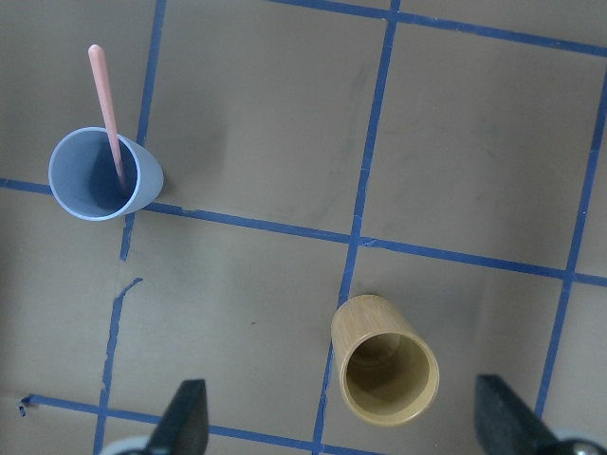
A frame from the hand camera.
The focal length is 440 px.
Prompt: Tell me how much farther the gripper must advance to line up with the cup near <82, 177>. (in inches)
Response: 10.6 inches.

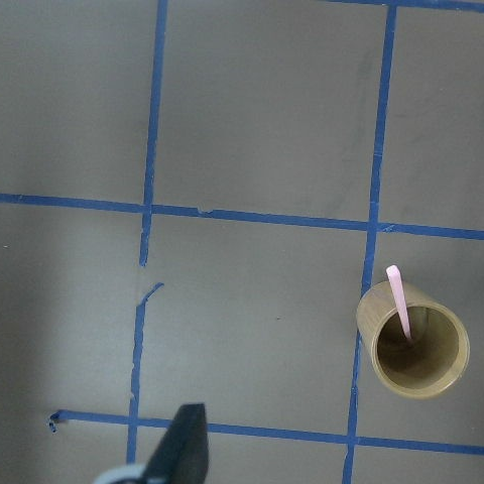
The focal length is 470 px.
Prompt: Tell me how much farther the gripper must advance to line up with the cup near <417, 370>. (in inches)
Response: 10.4 inches.

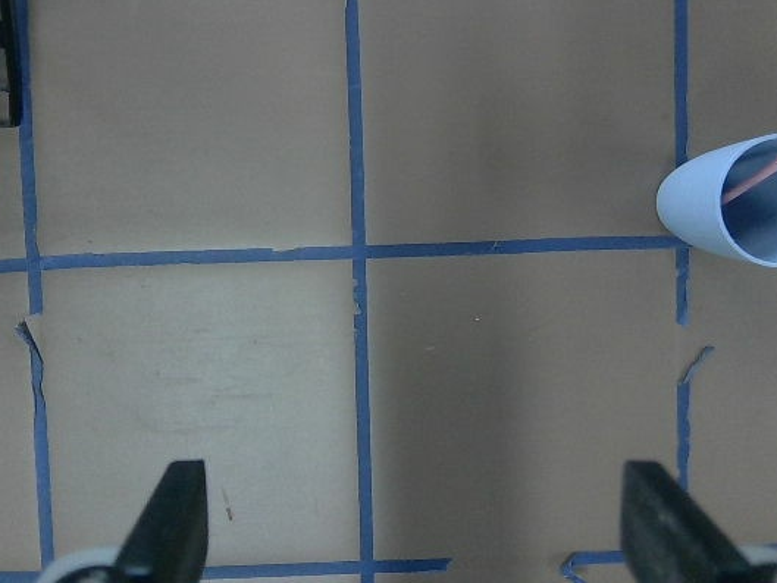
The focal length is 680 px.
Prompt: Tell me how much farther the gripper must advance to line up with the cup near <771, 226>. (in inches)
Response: 11.8 inches.

